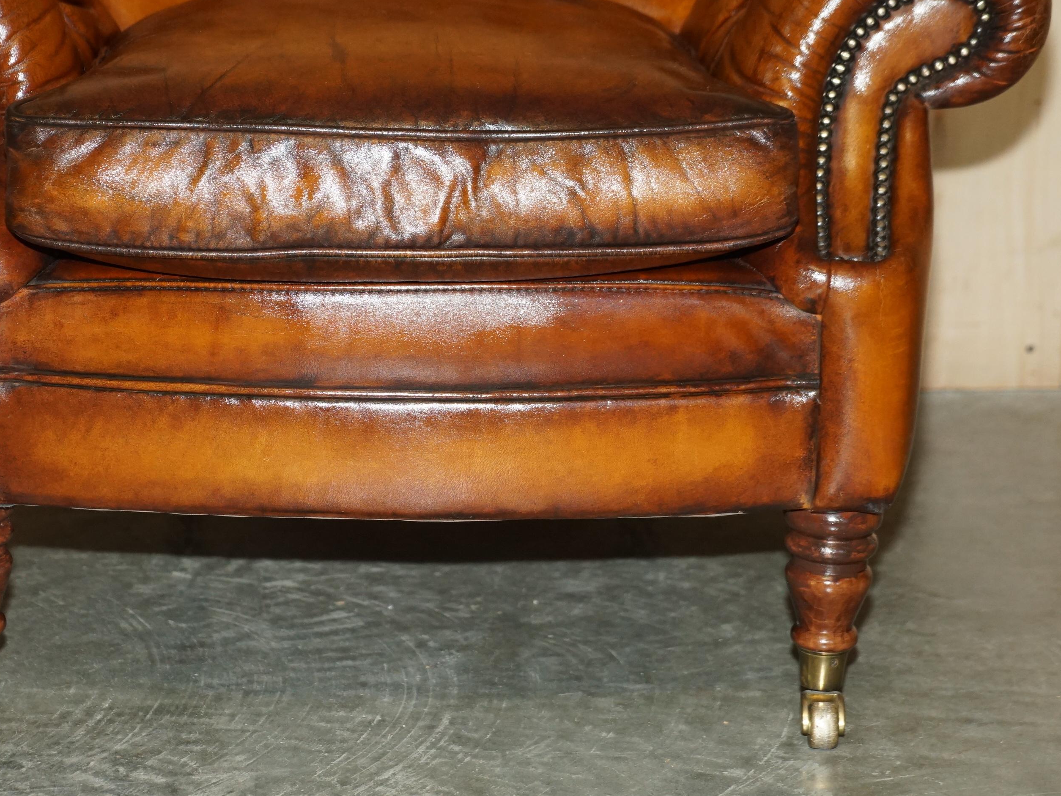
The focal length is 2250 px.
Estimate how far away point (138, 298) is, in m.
1.431
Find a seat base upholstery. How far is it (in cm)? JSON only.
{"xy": [400, 397], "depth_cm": 142.9}
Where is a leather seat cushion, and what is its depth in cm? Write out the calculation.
Location: (400, 141)
Edge pixels: (7, 141), (793, 141)
Apparent span = 793 - 7 = 786 px
Real span ≈ 48.8 cm
Depth = focal length × real span / apparent span = 2250 × 48.8 / 786 = 139.7 cm
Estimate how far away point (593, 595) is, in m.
1.727
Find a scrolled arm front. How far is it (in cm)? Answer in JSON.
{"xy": [858, 91], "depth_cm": 143.3}
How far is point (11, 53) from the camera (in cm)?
144.6
